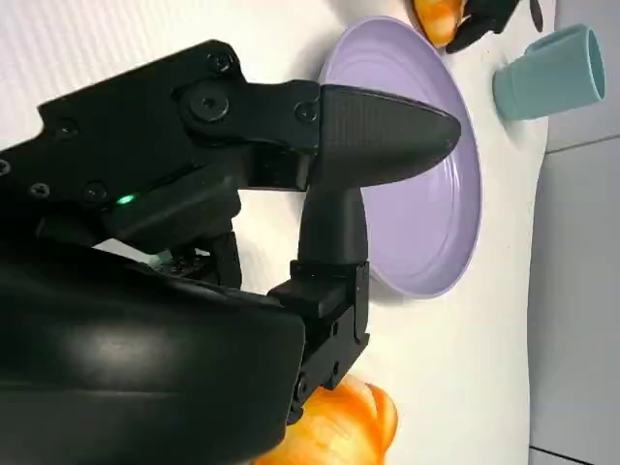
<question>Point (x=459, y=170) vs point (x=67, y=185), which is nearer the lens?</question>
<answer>It looks like point (x=67, y=185) is nearer.</answer>
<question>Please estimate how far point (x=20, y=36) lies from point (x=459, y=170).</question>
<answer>Around 33.2cm, point to point.</answer>
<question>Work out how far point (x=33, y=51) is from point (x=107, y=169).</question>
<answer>Roughly 12.9cm in a straight line.</answer>
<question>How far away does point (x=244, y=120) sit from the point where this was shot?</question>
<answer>It's about 7.3cm away.</answer>
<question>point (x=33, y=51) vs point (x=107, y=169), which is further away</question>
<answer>Point (x=33, y=51) is the more distant one.</answer>
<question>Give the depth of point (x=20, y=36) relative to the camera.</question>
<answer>It's about 15.0cm away.</answer>
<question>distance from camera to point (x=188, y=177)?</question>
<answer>7.1cm from the camera.</answer>
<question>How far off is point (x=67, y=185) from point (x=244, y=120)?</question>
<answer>The distance is about 3.4cm.</answer>
